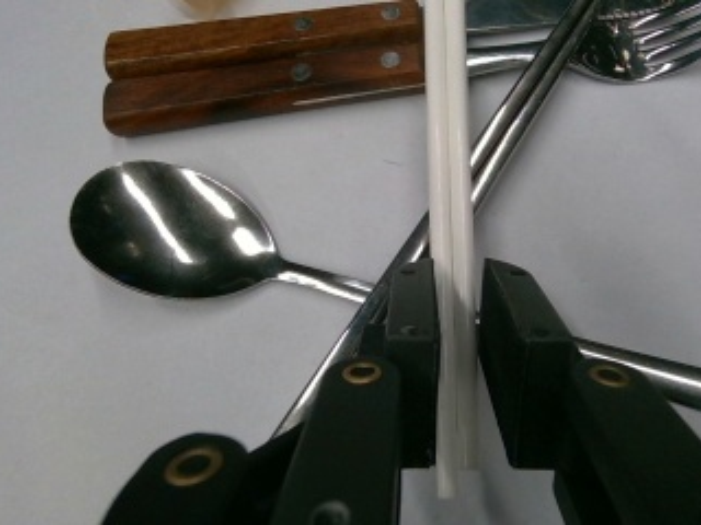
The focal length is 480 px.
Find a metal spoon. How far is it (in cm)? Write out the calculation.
Position in the image: (169, 230)
Opposite edges: (209, 297), (235, 193)
Size in the image = √((235 − 209)² + (297 − 193)²) = 107 px
True size ≈ 2.9 cm
Distance = focal length × true size ÷ size in the image = 480 × 2.9 ÷ 107 = 13.0 cm
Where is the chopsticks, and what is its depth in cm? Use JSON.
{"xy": [450, 165], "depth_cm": 11.5}
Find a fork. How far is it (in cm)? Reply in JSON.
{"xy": [688, 33], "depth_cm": 14.0}
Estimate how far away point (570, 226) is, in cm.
12.6
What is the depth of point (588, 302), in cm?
11.8
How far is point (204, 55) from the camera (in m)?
0.14
